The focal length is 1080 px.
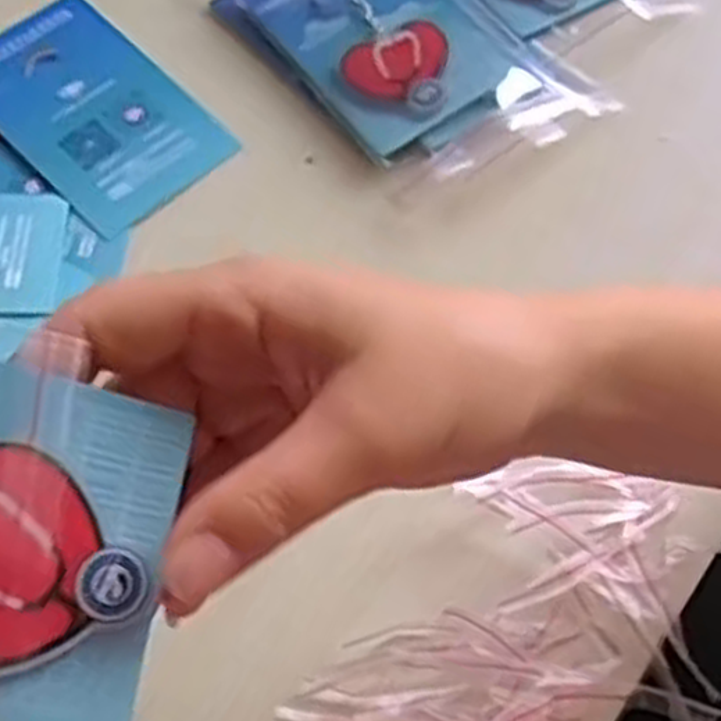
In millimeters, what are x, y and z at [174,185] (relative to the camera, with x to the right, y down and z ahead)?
(-84, -79, 511)

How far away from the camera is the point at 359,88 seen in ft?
1.685

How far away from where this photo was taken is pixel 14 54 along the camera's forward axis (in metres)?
0.549

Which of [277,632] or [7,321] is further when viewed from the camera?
[7,321]

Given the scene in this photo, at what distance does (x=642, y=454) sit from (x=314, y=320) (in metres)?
0.113

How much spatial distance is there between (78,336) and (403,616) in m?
0.184

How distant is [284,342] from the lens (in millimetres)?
260

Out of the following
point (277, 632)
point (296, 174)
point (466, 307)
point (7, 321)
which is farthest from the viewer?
point (296, 174)

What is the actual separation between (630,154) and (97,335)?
31.8cm

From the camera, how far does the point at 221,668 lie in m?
0.390

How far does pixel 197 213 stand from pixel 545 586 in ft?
0.783

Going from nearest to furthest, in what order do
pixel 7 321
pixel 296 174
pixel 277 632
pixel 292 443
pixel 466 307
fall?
pixel 292 443 < pixel 466 307 < pixel 277 632 < pixel 7 321 < pixel 296 174

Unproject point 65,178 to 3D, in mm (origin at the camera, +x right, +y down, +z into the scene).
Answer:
(-133, -81, 511)

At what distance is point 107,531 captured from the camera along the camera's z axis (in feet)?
0.842

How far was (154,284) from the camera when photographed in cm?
26.0

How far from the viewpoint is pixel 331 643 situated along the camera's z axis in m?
0.388

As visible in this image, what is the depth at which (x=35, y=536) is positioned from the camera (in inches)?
9.68

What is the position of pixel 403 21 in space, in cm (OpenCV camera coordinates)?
(2.1, -15.9, 52.9)

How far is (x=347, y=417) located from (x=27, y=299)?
25.6 cm

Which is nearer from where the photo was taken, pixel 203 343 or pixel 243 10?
pixel 203 343

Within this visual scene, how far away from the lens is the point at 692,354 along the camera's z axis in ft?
0.971

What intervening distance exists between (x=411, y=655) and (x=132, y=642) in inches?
5.91

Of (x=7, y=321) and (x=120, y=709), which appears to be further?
(x=7, y=321)
